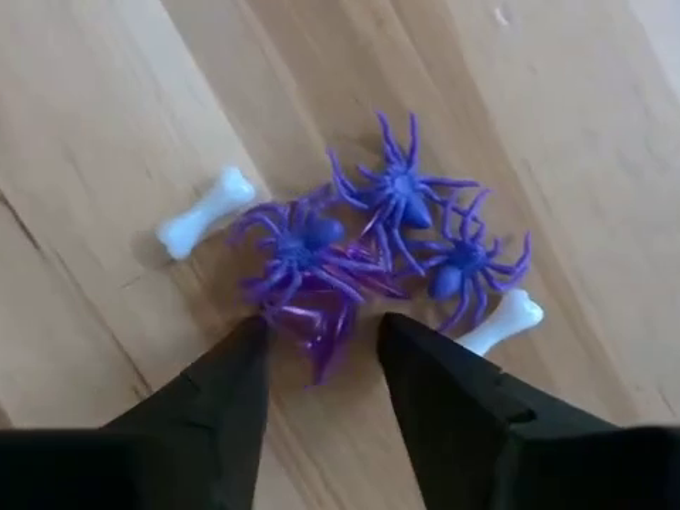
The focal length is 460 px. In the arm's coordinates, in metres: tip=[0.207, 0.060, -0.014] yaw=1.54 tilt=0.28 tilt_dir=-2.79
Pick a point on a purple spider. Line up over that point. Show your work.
Purple spider: pixel (303, 255)
Going straight down, the gripper lands at: (335, 332)
Error right in the image ≈ -0.008 m
Error up in the image ≈ 0.019 m
Image right, in the arm's axes = (cos(yaw), sin(yaw)) = (cos(1.54), sin(1.54)) = (0.031, 1.000)
Image up, in the arm's axes = (-sin(yaw), cos(yaw)) = (-1.000, 0.031)
Move = error right × image right + error up × image up = -0.008 × (0.031, 1.000) + 0.019 × (-1.000, 0.031) = (-0.019, -0.007) m
Target = tip + move = (0.207, 0.060) + (-0.019, -0.007) = (0.188, 0.053) m
Length of the move = √((-0.019)² + (-0.007)²) = 0.02025 m
Lined up to begin with (within 0.02 m)? 0.02025 ≥ 0.02, so no
